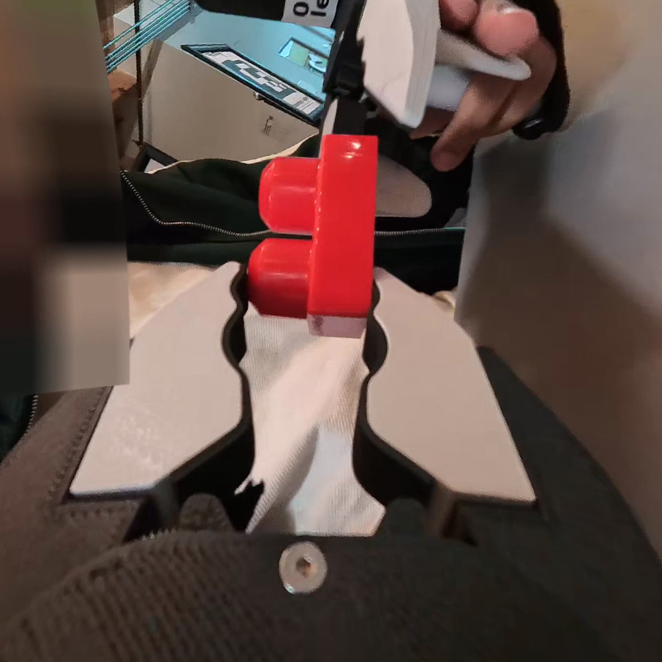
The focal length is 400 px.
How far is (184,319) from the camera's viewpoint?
9.8 centimetres

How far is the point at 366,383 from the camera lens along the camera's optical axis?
0.285ft

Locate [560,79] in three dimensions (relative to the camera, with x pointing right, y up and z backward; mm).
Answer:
(110, 123, -188)

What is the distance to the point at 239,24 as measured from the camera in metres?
3.924

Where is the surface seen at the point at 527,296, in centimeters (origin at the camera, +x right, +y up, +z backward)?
(9.0, 1.8, -19.1)

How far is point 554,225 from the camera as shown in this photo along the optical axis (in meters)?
0.193

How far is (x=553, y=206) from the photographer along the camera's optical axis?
20.1cm

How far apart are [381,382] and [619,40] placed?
248mm

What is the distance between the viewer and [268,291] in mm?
122

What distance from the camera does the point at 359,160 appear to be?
0.409 feet

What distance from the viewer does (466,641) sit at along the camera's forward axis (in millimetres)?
50

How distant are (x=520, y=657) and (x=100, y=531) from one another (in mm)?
55

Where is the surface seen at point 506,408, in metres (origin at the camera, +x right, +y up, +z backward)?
(0.034, -0.014, -0.083)

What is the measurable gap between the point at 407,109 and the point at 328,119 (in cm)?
9.7

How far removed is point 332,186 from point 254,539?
100 mm

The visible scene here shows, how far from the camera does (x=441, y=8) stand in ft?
0.452

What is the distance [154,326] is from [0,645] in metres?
0.063

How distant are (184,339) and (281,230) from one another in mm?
59
